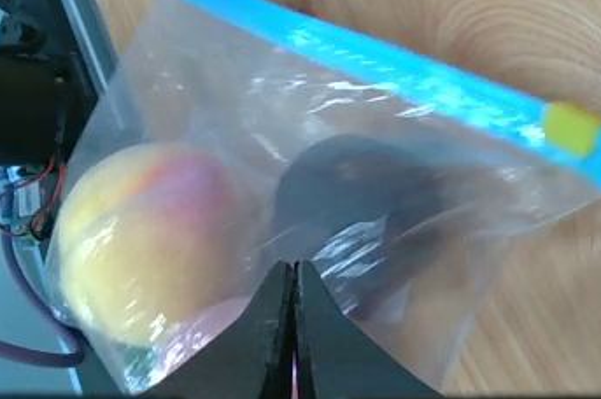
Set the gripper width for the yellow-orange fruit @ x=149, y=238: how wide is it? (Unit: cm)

It measures about 6.7 cm.

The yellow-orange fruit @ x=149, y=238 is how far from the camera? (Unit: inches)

Depth: 9.1 in.

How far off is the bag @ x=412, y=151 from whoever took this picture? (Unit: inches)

9.0 in.

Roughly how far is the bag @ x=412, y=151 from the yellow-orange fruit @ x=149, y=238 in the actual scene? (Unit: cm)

My estimate is 9.4 cm.

